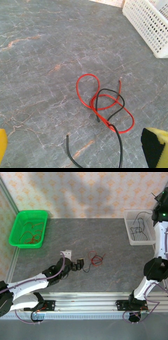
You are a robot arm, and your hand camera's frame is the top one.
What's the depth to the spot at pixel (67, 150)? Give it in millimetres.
The depth is 218 millimetres.
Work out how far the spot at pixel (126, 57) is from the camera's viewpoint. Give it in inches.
About 17.1 inches from the camera.
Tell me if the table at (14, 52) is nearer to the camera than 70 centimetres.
Yep.
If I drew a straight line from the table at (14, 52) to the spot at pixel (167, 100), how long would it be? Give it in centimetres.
They're about 41.1 centimetres apart.
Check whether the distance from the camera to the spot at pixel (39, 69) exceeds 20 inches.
Nope.
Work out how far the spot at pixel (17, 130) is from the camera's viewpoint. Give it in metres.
About 0.204 metres.
